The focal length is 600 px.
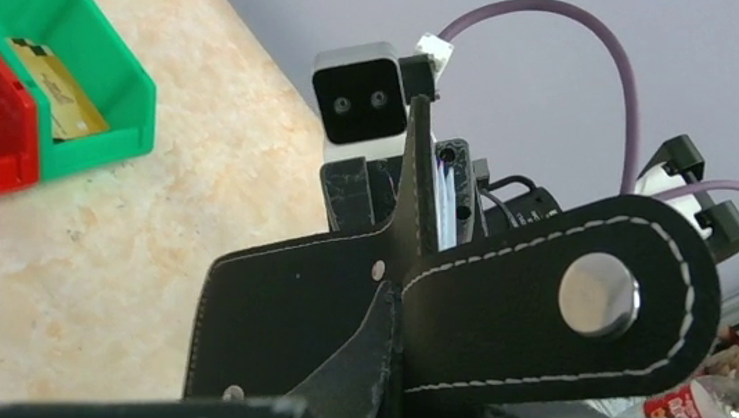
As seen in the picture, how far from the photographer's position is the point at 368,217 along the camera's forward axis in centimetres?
25.5

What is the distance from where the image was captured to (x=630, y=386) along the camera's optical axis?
6.9 cm

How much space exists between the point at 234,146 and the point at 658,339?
2.311 ft

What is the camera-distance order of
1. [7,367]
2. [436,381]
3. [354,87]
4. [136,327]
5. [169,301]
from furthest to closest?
1. [169,301]
2. [136,327]
3. [7,367]
4. [354,87]
5. [436,381]

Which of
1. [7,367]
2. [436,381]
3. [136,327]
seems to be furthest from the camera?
[136,327]

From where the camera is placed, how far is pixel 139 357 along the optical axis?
0.507 metres

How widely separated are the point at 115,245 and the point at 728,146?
0.748m

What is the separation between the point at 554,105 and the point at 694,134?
0.195 metres

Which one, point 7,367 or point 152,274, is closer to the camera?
point 7,367

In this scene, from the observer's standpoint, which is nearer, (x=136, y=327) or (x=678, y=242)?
(x=678, y=242)

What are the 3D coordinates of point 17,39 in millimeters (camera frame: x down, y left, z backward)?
(-154, 319, -581)

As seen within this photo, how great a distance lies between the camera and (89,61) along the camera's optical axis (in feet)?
1.923

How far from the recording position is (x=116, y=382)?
1.588ft

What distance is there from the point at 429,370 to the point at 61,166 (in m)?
0.493

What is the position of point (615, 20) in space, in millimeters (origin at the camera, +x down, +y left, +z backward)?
(-253, -328, -768)

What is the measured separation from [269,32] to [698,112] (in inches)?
25.85

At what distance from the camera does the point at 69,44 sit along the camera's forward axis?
0.588 meters

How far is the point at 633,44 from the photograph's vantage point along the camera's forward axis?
769 millimetres

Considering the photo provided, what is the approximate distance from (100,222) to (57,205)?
0.036m

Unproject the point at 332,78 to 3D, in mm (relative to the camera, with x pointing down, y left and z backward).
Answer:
(-61, 16, -286)

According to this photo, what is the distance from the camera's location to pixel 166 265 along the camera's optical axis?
0.575m

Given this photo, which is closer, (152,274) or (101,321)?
(101,321)

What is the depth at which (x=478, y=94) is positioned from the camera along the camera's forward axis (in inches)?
34.47
